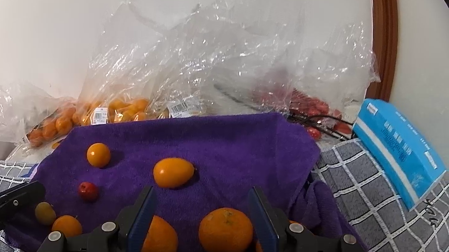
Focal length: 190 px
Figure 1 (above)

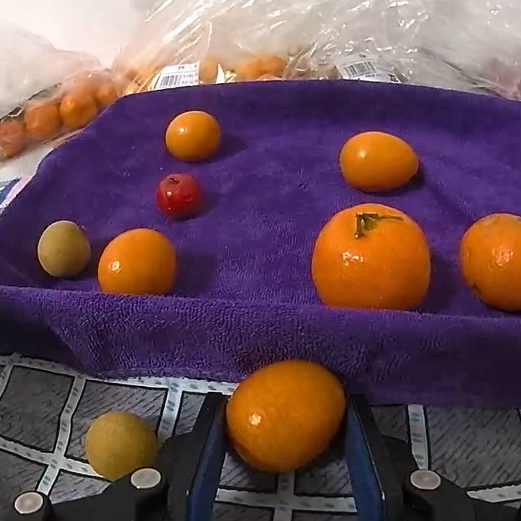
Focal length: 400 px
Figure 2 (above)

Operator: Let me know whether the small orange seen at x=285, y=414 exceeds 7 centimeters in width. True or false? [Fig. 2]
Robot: false
